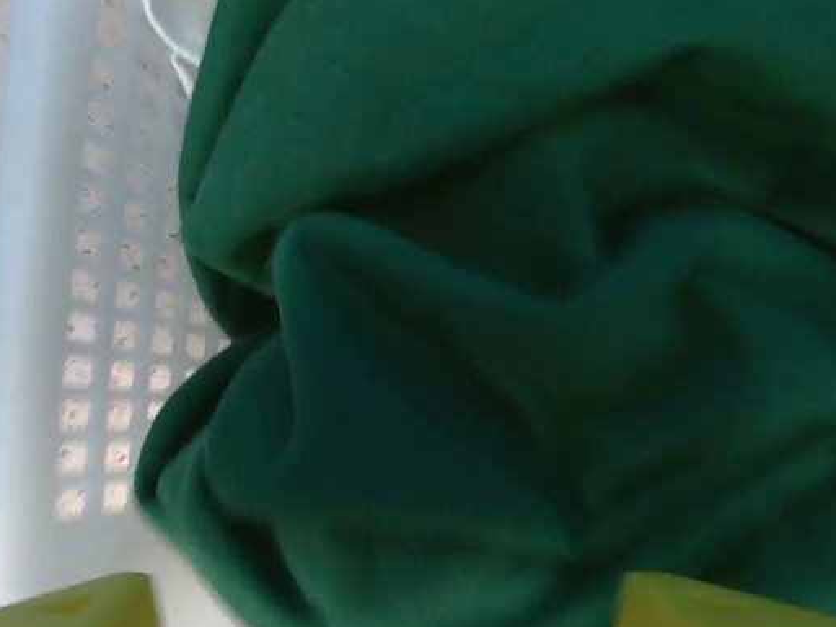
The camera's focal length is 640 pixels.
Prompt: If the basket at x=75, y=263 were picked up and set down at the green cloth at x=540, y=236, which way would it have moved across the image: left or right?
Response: Right

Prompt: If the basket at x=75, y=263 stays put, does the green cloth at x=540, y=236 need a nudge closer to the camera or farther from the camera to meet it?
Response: Farther

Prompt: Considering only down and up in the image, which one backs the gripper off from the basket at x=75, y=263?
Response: Down

